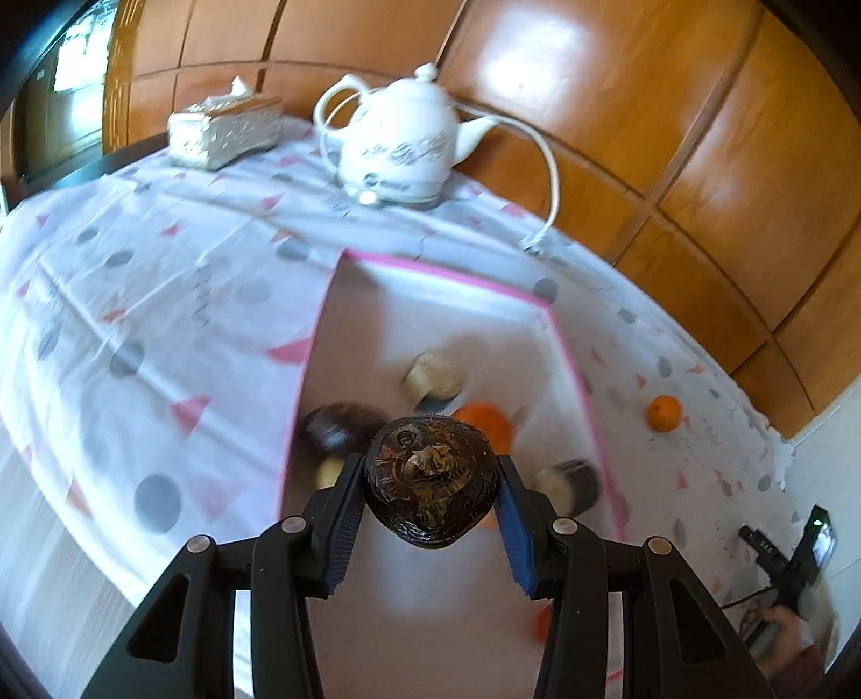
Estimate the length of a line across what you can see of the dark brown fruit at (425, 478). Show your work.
True span ≈ 4.4 cm
Edge pixels: (367, 455), (492, 505)
Span in pixels = √((492 - 367)² + (505 - 455)²) = 135 px
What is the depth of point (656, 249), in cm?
41.3
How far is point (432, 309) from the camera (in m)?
0.267
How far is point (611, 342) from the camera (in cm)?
36.0
